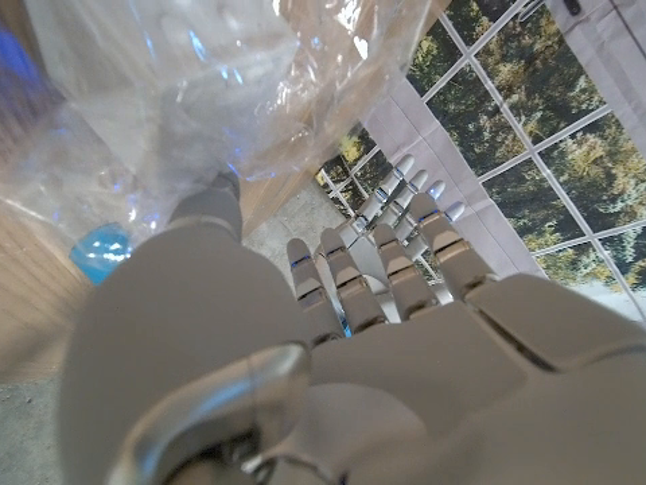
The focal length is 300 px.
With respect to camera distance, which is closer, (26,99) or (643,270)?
(26,99)

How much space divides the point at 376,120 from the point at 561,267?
19.98 inches

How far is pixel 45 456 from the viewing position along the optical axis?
1.911ft

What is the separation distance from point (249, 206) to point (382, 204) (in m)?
0.287

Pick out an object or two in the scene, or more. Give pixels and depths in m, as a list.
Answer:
- wrap (98, 252): 0.215 m

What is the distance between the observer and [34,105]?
0.375ft

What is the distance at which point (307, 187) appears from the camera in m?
0.978

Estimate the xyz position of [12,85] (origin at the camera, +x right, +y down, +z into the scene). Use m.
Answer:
(-0.102, -0.047, 0.104)

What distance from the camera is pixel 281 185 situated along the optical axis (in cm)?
62.9

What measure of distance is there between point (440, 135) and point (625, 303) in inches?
19.07

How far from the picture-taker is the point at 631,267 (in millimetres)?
538

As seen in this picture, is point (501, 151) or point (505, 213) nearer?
point (501, 151)

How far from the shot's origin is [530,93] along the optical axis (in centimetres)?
49.7

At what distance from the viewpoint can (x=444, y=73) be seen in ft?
1.867

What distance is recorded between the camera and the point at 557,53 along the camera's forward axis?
449mm

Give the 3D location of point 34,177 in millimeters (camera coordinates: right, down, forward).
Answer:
(-129, -27, 140)

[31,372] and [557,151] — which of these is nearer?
[31,372]

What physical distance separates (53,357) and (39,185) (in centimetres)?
33.1
